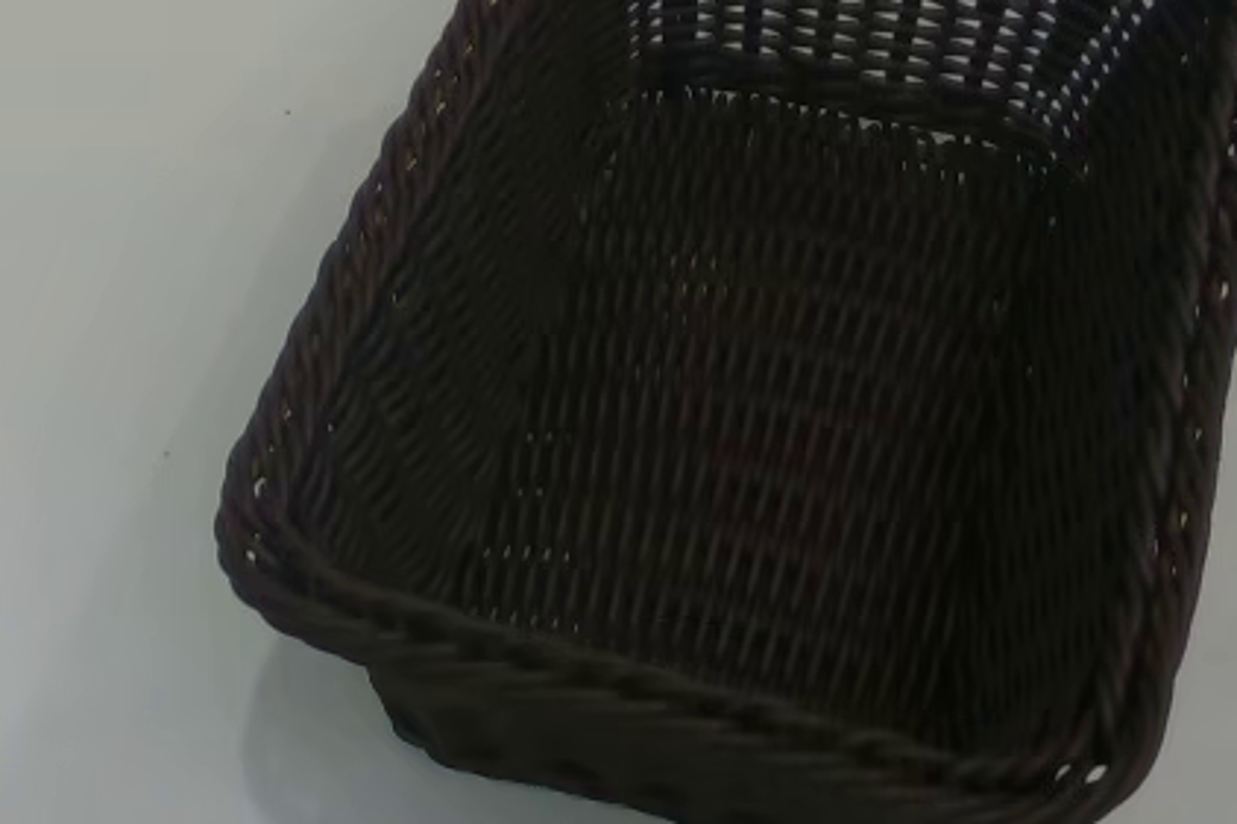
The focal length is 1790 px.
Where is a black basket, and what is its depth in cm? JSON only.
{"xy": [819, 362], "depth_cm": 52.0}
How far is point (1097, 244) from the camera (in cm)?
50.0
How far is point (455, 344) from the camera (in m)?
0.47
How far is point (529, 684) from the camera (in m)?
0.37
